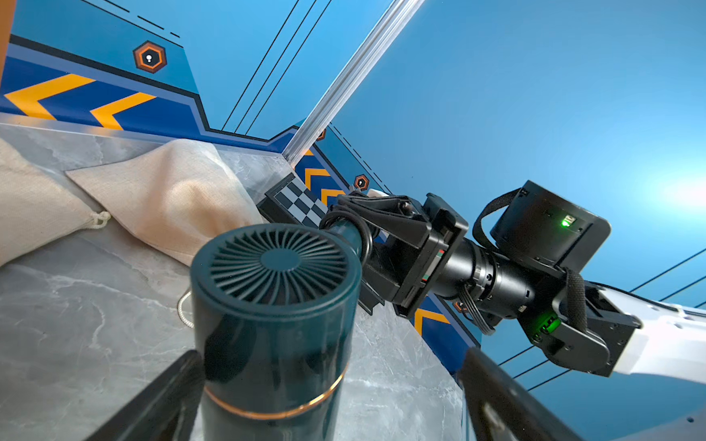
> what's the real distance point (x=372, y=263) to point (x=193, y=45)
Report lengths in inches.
~17.1 inches
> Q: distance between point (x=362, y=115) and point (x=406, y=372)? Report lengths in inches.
~23.5 inches
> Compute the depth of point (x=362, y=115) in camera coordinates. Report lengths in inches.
~29.7 inches
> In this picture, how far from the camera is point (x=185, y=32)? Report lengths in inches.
~15.0 inches
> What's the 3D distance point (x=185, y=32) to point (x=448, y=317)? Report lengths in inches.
~31.0 inches
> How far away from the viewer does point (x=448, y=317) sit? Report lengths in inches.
~28.8 inches
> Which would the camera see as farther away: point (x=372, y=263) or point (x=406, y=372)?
point (x=406, y=372)
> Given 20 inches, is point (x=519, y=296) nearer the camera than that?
yes
